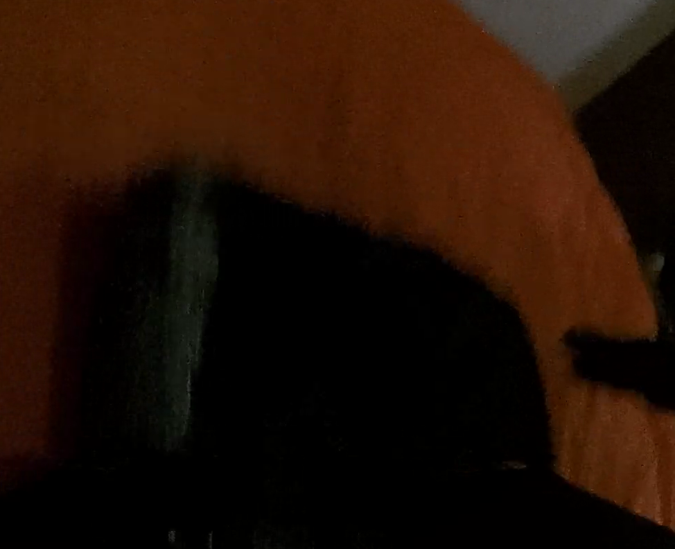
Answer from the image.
How far is the orange bed cover at <14, 103> from where the picture was taken?

225 mm

Tell me how far it is between the spot at <42, 339> and the spot at <580, 425>.

461 mm

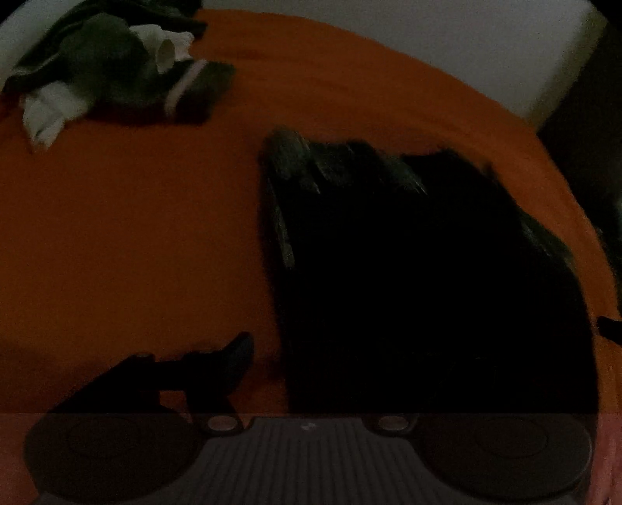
How far is the spot at <254, 269> from where the picture was taken?

219 mm

Tell me how far it is between the orange bed sheet at <128, 241> and the spot at <301, 72>.

399 mm

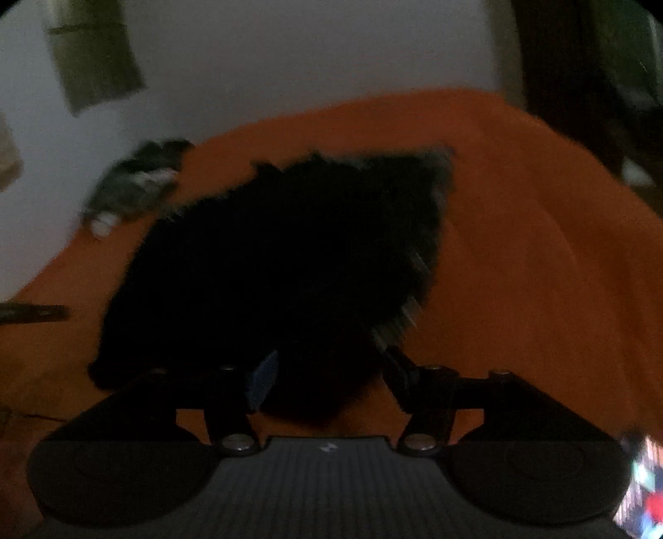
How far is the spot at <269, 52> from where the picture was taken?

1084 mm

Tell me how far it is between the spot at <170, 188> and the spot at <493, 41>.

1482 mm

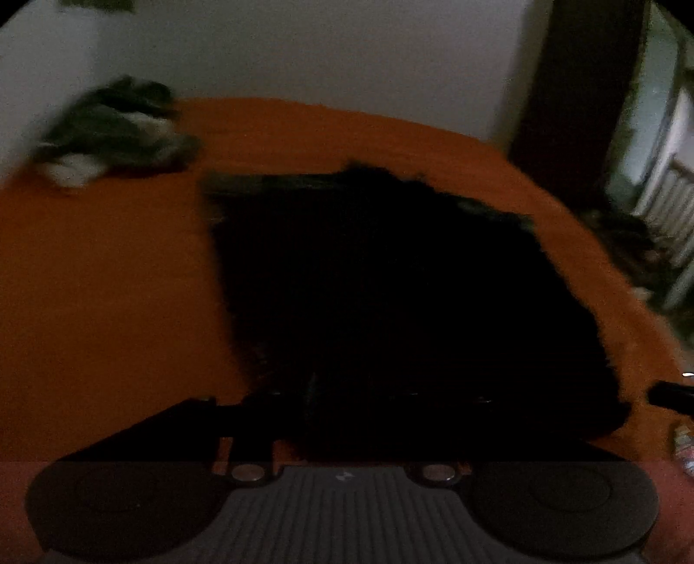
How far is the spot at <158, 57> from where the picture was taken?

830 mm

Tell me how far it is between the spot at <117, 176> and the black garment at <382, 278>.

480 mm

